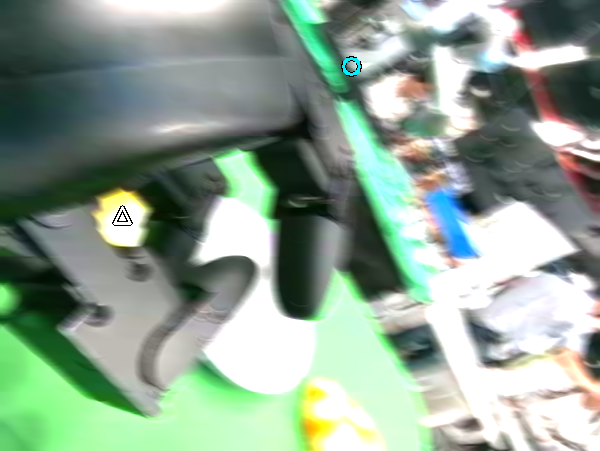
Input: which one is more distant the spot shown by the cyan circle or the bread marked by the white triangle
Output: The spot shown by the cyan circle
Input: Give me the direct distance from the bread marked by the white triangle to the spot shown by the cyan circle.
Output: About 138.5cm
